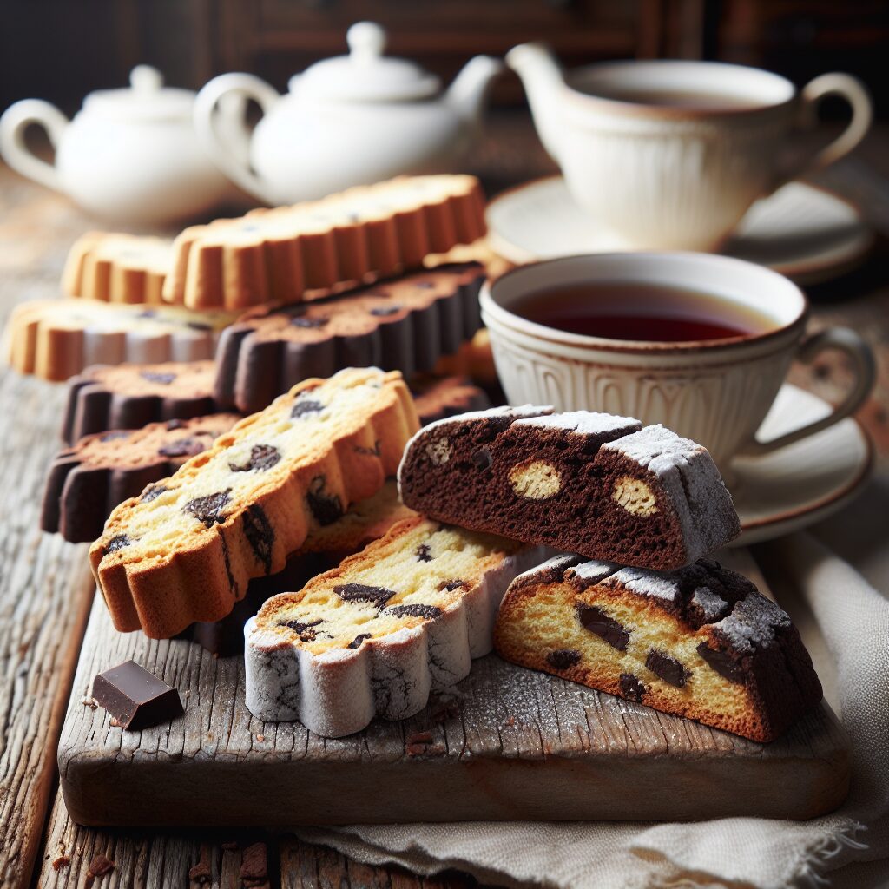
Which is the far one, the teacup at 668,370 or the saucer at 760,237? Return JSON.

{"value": "saucer"}

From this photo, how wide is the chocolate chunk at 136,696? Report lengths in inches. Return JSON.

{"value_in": 0.6}

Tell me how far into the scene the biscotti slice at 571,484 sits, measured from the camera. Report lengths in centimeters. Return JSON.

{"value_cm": 48.7}

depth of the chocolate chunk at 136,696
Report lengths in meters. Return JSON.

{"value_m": 0.475}

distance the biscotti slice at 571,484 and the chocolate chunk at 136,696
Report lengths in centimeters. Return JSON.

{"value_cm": 12.7}

